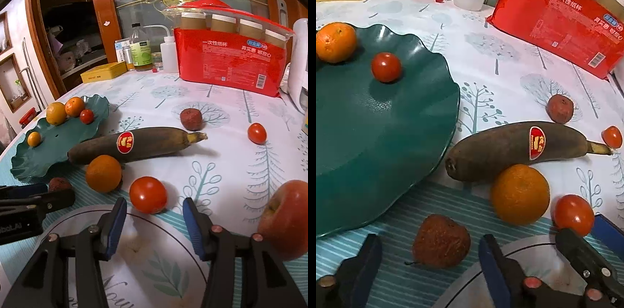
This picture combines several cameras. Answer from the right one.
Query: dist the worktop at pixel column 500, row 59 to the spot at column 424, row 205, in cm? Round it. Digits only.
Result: 23
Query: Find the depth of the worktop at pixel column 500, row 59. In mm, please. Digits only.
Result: 279
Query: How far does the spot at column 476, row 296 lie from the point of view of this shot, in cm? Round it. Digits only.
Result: 11
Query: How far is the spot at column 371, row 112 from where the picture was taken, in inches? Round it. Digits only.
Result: 6
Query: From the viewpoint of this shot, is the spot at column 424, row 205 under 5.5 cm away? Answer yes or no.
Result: no
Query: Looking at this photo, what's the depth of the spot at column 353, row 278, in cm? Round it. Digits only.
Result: 7
